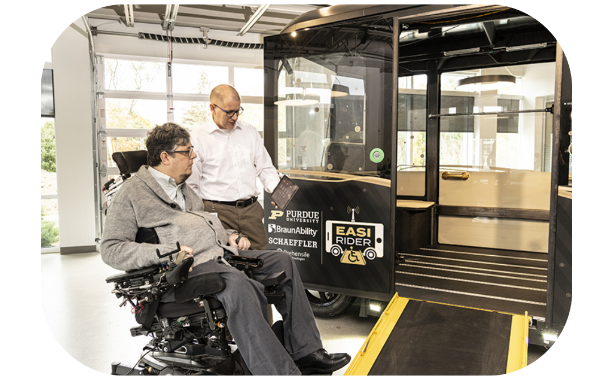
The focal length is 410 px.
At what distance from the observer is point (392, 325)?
247 centimetres

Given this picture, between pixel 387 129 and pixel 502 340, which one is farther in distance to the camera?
pixel 387 129

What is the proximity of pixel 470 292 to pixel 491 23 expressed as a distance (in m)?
2.45

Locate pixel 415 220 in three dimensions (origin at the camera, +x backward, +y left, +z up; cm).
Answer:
(-454, -131, -37)

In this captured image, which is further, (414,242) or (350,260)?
(414,242)

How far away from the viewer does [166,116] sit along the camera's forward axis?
6504 mm

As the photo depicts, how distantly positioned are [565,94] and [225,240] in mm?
2137

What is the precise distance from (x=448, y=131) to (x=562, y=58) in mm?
2289

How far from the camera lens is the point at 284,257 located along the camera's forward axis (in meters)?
2.36

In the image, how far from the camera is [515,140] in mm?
4270

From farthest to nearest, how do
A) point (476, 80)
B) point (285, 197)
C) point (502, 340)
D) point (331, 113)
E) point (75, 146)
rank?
point (75, 146), point (476, 80), point (331, 113), point (285, 197), point (502, 340)

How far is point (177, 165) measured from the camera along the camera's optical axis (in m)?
2.22

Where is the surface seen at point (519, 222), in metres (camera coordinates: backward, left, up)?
(-4.38, -2.37, -0.36)

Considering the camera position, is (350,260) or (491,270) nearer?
(350,260)

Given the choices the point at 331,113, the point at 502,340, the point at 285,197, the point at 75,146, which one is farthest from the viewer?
the point at 75,146

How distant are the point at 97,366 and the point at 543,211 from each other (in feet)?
14.0

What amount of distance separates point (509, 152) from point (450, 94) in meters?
0.89

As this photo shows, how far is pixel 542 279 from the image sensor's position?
11.2 feet

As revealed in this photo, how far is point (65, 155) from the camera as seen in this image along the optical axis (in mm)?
5711

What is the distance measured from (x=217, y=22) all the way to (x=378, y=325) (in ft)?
18.6

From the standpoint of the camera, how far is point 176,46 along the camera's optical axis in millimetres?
6430

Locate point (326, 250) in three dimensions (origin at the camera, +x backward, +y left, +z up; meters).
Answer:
(-3.25, -0.22, -0.50)

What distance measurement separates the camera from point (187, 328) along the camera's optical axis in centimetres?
204
